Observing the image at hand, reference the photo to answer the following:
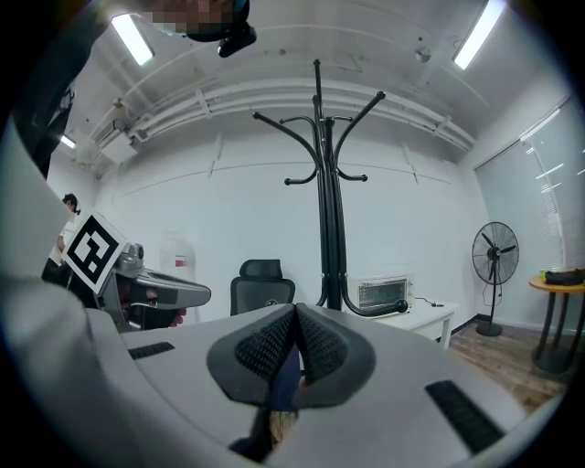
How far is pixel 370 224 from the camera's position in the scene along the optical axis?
4.244 feet

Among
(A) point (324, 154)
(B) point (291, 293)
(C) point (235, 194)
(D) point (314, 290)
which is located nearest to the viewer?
(A) point (324, 154)

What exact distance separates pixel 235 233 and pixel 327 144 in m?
1.22

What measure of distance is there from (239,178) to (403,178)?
6.442 ft

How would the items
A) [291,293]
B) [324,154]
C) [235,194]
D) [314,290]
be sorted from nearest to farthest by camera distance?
1. [324,154]
2. [291,293]
3. [314,290]
4. [235,194]

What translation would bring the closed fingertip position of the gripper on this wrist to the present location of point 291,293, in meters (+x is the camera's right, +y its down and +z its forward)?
(-0.018, 0.376, 0.859)

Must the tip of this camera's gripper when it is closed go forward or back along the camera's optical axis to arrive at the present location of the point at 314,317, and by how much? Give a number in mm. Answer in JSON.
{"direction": "back", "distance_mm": 18}

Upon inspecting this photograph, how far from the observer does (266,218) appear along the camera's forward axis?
4.275ft

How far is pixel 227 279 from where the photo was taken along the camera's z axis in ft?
3.92

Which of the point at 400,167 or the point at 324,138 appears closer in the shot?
the point at 324,138

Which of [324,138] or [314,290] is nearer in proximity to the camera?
[324,138]

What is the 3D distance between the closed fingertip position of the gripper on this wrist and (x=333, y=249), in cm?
19.8

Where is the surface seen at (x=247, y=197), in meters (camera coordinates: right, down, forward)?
(-0.483, -0.381, 1.348)

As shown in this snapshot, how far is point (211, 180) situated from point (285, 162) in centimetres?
88.0

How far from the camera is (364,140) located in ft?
5.04

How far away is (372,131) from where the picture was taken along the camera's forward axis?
1588 millimetres

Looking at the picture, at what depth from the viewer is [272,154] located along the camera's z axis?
146.8 centimetres

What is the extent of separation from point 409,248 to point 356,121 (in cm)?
150.2

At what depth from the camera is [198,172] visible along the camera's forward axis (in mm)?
1438

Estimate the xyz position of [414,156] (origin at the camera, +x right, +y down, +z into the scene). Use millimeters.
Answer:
(1764, -1155, 1492)

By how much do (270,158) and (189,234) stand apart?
1.23 meters

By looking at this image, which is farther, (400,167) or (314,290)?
(400,167)

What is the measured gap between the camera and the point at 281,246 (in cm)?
125.4

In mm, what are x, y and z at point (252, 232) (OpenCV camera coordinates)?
(-395, -24, 1277)

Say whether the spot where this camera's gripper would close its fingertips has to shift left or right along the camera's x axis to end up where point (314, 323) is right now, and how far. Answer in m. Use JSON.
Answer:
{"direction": "right", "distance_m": 0.021}

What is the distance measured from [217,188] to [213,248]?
2.160 ft

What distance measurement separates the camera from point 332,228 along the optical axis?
0.956ft
